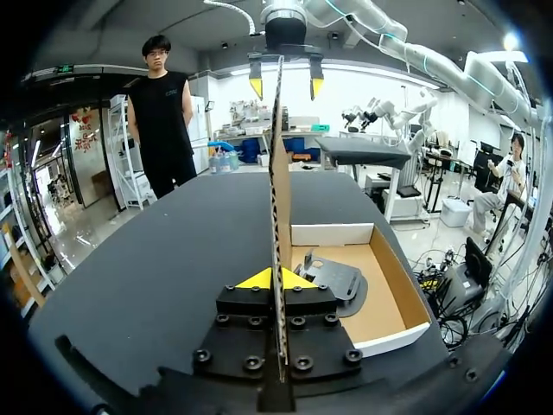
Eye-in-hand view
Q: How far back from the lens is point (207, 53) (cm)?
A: The camera is 338.0 centimeters from point (207, 53).
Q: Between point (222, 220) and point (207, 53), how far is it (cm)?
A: 533.9 centimeters or so.
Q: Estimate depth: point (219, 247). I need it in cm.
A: 30.4 centimeters from the camera.
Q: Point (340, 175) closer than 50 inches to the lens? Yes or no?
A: yes
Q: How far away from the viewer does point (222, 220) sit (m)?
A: Point (222, 220) sits about 0.395 meters away.
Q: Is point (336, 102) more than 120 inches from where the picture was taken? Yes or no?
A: yes
